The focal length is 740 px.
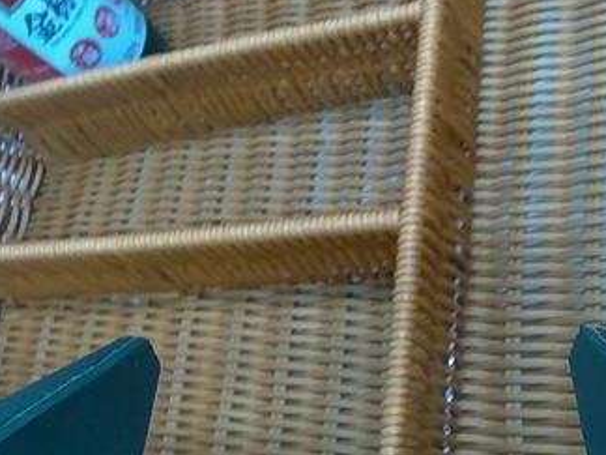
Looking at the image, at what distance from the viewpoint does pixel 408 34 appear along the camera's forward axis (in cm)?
27.9

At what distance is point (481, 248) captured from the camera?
269mm

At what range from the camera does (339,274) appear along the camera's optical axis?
0.947 feet

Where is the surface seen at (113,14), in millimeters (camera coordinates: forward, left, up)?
(371, 91, 103)

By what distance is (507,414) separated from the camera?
24.1 cm

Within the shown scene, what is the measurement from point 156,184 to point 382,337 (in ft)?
0.512

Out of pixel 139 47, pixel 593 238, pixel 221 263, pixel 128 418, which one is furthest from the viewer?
pixel 139 47

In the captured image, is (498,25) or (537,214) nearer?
(537,214)

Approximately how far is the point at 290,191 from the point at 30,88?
139 mm

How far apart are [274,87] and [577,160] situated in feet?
0.442

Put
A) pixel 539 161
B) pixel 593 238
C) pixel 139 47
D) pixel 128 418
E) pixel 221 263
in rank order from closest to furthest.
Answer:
pixel 128 418, pixel 593 238, pixel 539 161, pixel 221 263, pixel 139 47

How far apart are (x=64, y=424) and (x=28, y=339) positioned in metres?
0.286

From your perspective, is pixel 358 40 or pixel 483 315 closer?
pixel 483 315

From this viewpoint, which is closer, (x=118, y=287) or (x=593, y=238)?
(x=593, y=238)

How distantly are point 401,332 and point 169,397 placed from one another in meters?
0.145

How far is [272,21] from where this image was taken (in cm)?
38.4

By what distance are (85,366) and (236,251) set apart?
15.5 centimetres

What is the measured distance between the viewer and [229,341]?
317 mm

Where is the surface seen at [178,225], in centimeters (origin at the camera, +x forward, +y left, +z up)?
(35.9, 5.8, 0.1)

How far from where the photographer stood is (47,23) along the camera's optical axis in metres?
0.346

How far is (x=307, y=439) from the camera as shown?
28.0 centimetres

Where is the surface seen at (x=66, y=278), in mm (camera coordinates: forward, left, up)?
(341, 105, -23)

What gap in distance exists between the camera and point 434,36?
10.07 inches
